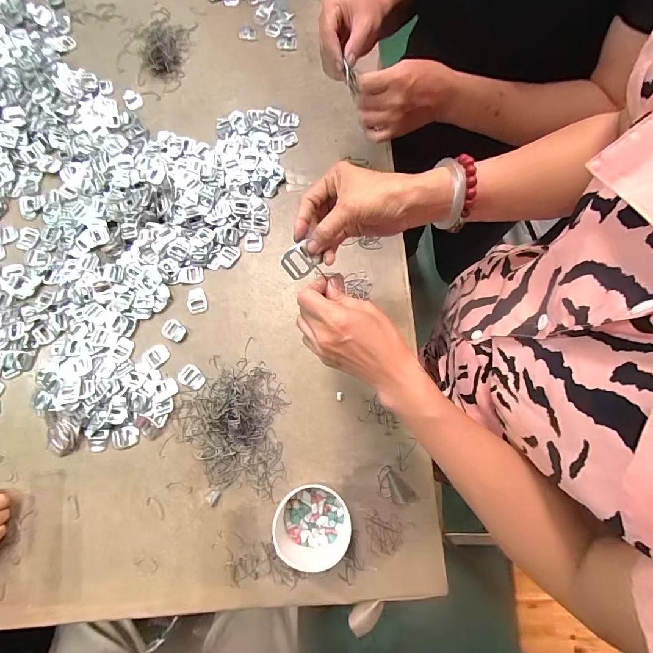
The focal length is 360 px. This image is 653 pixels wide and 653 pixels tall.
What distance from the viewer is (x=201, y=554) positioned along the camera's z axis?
49.1cm

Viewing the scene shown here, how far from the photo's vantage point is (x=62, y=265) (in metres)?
0.58

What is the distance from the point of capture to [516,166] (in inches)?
12.76

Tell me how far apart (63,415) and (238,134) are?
530 millimetres

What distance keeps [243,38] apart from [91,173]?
383 mm

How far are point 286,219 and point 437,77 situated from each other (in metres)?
0.29

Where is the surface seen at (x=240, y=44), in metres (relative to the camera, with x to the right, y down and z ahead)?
(-0.163, -0.536, 0.676)

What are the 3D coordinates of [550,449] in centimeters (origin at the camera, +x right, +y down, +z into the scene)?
(14.9, 8.2, 23.7)

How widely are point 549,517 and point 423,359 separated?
0.90 metres

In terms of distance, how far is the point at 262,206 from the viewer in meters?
0.60

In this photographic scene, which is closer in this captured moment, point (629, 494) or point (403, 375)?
point (629, 494)

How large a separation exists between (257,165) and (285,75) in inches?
7.97

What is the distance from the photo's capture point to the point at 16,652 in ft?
2.13

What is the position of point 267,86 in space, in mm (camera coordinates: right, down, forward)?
(-108, -440, 653)

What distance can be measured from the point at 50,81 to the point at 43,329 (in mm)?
453

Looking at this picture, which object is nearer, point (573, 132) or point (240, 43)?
point (573, 132)

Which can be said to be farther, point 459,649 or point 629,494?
point 459,649

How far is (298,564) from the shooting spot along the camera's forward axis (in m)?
0.43

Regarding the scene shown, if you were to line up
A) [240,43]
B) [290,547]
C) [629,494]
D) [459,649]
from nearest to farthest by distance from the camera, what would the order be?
[629,494], [290,547], [240,43], [459,649]

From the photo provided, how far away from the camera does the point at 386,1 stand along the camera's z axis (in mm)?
460

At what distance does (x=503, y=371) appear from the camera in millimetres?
322

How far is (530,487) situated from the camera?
0.915 ft

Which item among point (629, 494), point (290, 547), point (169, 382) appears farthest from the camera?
point (169, 382)
